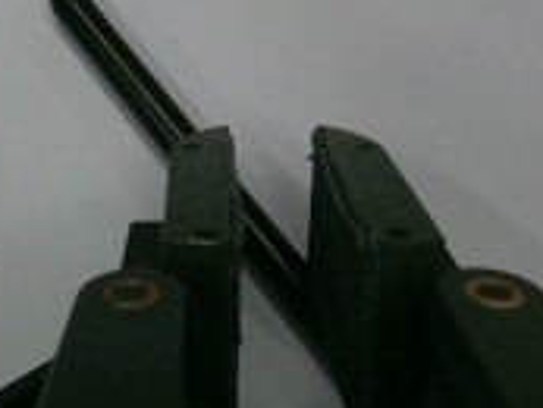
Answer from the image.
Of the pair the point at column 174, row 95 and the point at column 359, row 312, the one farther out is the point at column 174, row 95.
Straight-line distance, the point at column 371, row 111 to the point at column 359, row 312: 2.2 inches.
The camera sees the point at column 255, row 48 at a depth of 4.9 inches.
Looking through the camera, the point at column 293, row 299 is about 3.8 inches away.
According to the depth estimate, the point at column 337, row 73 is 4.9 inches from the camera.
